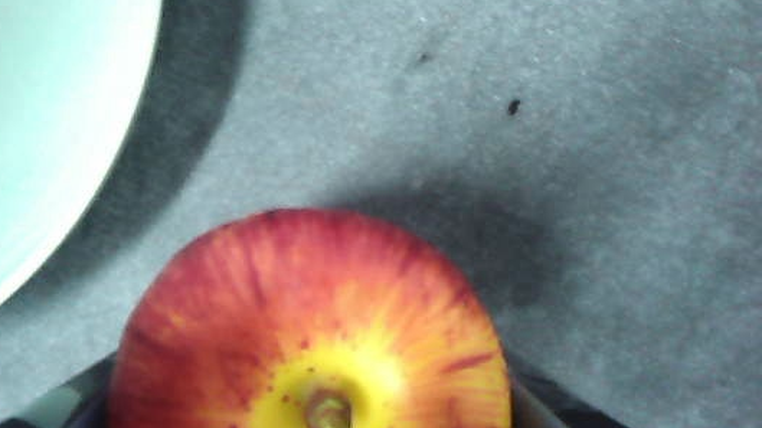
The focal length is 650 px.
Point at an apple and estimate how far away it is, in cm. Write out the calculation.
Position in the image: (308, 376)
Opposite edges: (110, 395), (509, 395)
Size in pixels = 509 − 110 = 399 px
Physical size ≈ 6.2 cm
Distance from the camera = focal length × physical size / size in pixels = 650 × 6.2 / 399 = 10.1 cm
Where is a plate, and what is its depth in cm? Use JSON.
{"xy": [2, 12], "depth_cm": 18.0}
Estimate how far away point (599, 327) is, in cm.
14.9
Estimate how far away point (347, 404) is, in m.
0.09
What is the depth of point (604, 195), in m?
0.15
